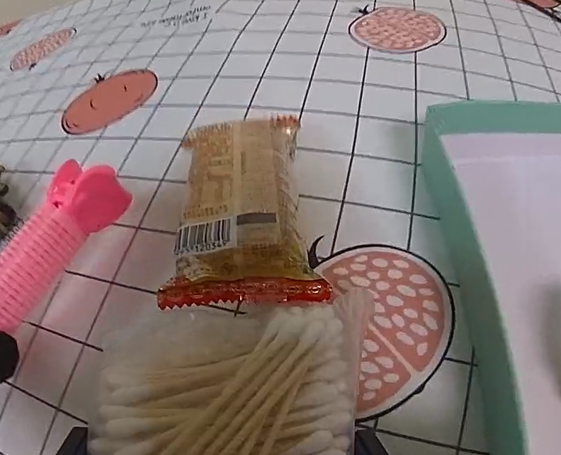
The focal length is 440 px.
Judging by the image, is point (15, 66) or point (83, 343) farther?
point (15, 66)

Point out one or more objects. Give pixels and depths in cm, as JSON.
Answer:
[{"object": "teal-rimmed tray", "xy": [472, 259], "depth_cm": 13.4}, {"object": "wrapped snack pack", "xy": [242, 202], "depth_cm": 15.2}, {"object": "roller", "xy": [40, 266], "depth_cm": 14.7}]

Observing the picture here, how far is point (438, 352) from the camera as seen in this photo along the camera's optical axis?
13.8cm

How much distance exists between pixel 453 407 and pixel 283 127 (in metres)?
0.13

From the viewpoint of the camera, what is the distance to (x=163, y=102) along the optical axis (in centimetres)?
24.8

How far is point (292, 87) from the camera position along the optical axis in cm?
23.7

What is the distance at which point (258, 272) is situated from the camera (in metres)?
0.14

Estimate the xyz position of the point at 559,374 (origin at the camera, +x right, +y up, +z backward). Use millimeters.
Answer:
(100, -44, -123)

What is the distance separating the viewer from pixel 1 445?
0.440 feet

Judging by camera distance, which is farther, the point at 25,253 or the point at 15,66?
the point at 15,66

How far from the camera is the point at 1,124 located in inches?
11.25

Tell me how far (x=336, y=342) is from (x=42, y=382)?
4.78 inches

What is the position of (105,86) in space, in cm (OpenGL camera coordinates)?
(-11.6, 10.3, -27.6)

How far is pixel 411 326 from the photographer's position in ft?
0.48

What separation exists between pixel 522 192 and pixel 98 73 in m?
0.28

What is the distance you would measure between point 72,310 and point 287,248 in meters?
0.10

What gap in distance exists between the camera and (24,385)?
0.15 meters

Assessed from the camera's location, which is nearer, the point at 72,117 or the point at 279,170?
the point at 279,170
